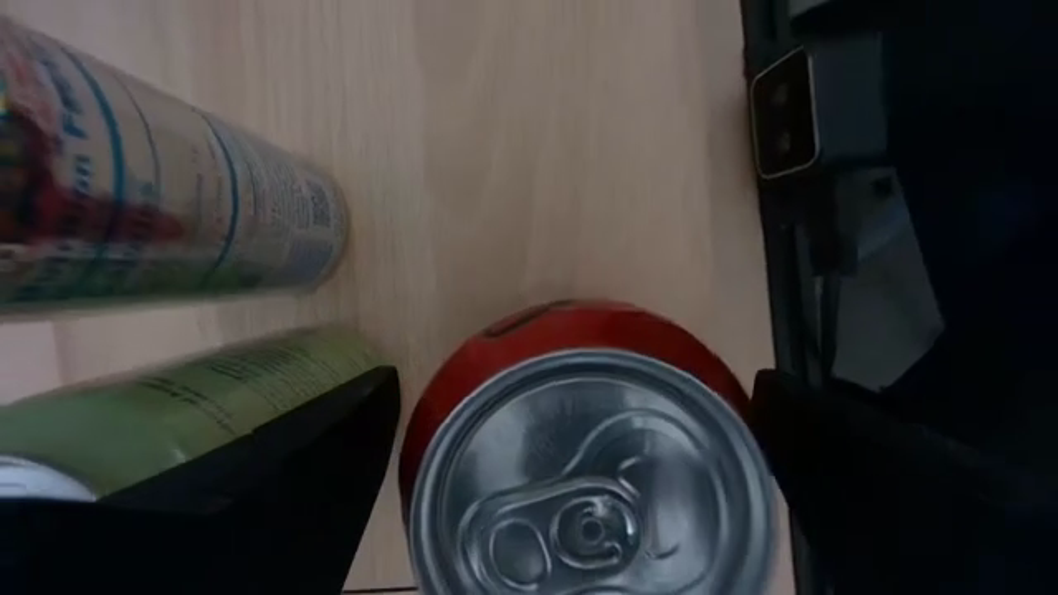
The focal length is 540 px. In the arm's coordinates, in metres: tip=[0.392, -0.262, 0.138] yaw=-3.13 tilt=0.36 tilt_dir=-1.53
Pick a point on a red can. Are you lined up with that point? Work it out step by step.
Red can: at (587, 478)
Where the gripper would land: (582, 395)
Offset right in the picture ~ -0.001 m
Offset up in the picture ~ -0.009 m
Picture right, in the arm's axes = (cos(yaw), sin(yaw)) = (cos(-3.13), sin(-3.13)) = (-1.000, -0.012)
Picture up, in the arm's axes = (-sin(yaw), cos(yaw)) = (0.012, -1.000)
Move = offset right * picture right + offset up * picture up = -0.001 * (-1.000, -0.012) + (-0.009) * (0.012, -1.000) = (0.001, 0.009) m
Goal = tip + move = (0.392, -0.262) + (0.001, 0.009) = (0.393, -0.253) m
Distance to move = sqrt(0.001**2 + 0.009**2) = 0.009 m
Lined up (within 0.02 m)? 0.009 < 0.02, so yes
